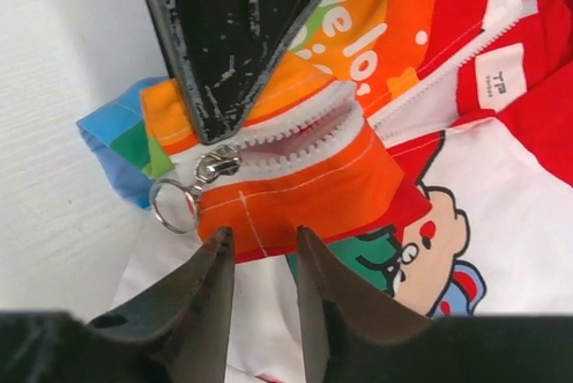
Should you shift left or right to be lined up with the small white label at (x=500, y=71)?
Right.

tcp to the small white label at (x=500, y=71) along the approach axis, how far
Approximately 169 millimeters.

